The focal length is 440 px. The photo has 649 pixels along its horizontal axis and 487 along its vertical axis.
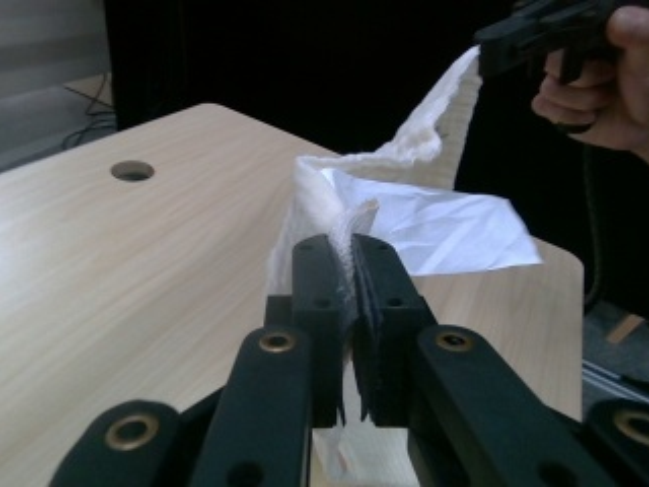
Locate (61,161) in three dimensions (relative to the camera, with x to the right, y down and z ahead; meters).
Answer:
(-0.305, -0.096, 0.492)

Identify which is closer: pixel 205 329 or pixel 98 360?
pixel 98 360

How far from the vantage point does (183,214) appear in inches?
18.40

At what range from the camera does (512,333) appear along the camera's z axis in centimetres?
43.4

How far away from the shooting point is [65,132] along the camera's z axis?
1754mm

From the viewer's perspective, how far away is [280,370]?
0.061 metres

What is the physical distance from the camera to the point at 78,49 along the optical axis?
149.5 cm

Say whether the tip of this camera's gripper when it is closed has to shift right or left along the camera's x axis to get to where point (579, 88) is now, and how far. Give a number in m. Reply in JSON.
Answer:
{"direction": "right", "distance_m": 0.177}

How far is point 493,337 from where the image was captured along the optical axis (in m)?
0.423

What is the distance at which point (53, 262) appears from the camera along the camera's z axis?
0.371m

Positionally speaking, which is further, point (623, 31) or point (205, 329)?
point (205, 329)

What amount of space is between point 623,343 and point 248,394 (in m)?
1.828

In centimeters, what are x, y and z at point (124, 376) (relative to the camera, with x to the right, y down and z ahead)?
(-14.3, 9.5, 30.5)

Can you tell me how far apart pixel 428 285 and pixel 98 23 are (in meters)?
1.614

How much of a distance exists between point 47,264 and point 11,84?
1.362 m

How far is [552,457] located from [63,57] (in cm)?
181.7

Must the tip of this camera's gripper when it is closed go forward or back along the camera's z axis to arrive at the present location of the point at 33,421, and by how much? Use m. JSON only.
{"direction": "forward", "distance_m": 0.153}

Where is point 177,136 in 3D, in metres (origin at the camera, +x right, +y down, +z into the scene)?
(-0.203, -0.147, 0.596)

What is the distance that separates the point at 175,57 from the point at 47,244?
117.8 cm

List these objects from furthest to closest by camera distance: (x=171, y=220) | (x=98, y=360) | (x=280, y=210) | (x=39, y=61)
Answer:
(x=39, y=61) → (x=280, y=210) → (x=171, y=220) → (x=98, y=360)

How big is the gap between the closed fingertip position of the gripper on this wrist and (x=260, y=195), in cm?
42.8

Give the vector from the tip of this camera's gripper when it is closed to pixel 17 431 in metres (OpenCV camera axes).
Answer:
(-0.193, 0.109, 0.146)

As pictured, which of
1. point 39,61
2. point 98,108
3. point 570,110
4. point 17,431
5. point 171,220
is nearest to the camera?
point 17,431

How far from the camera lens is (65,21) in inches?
55.51

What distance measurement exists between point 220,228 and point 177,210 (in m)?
0.053

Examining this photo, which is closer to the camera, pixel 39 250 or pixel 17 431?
pixel 17 431

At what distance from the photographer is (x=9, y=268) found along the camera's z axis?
1.163 feet
